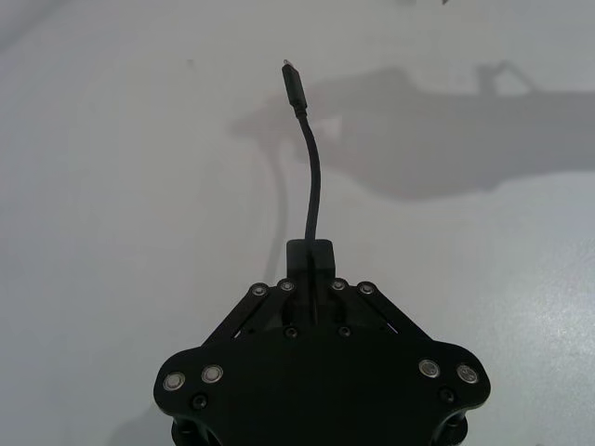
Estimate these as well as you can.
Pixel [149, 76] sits 29.2 centimetres from the camera.
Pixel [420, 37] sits 28.3 centimetres from the camera.
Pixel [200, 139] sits 25.7 centimetres from the camera.
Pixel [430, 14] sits 29.5 centimetres from the camera.
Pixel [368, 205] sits 22.3 centimetres from the camera.
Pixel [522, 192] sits 21.7 centimetres from the camera.
